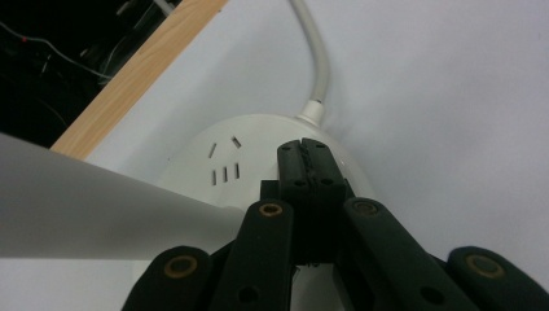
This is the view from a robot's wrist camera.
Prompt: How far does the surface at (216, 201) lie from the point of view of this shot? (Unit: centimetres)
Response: 12.7 centimetres

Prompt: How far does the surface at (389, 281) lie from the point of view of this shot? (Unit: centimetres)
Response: 4.8 centimetres

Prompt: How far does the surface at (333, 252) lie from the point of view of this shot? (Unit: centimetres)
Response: 7.8 centimetres

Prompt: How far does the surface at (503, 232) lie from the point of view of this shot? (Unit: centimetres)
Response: 10.3 centimetres

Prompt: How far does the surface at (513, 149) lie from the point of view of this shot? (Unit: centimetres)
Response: 10.9 centimetres

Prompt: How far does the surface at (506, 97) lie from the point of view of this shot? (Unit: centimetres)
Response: 11.6 centimetres

